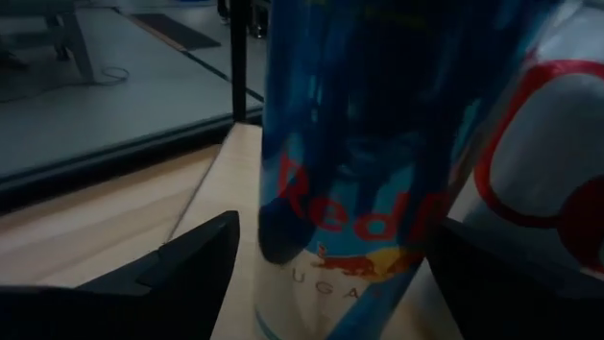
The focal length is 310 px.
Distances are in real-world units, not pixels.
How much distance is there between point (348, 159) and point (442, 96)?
21 mm

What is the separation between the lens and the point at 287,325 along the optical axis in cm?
9.9

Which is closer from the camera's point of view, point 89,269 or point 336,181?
point 336,181

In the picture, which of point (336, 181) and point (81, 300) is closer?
point (81, 300)

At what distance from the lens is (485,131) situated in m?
0.06

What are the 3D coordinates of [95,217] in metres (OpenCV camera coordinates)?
(-0.143, 0.033, 0.215)

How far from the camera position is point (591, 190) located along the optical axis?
7.0cm

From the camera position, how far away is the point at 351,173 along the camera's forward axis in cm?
6.4

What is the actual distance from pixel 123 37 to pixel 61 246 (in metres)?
3.51

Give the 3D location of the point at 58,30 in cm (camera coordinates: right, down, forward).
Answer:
(-162.0, -92.7, 207.2)

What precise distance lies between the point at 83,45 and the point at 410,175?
8.617ft

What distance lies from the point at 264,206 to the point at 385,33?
0.05 m

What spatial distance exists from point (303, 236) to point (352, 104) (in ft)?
0.12

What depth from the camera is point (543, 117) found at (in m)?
0.07

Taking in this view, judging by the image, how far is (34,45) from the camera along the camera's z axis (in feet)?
7.16

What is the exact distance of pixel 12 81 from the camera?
80.45 inches

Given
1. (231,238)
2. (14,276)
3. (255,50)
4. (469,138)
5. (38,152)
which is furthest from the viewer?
(255,50)

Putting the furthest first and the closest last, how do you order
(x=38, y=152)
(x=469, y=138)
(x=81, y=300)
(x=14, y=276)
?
(x=38, y=152) > (x=14, y=276) > (x=469, y=138) > (x=81, y=300)

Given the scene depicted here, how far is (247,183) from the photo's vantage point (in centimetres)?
19.8

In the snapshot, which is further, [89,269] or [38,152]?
[38,152]

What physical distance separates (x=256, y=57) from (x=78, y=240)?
10.422ft

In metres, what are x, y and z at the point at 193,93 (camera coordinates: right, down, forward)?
(-0.799, -0.561, 2.297)

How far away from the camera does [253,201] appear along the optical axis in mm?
185
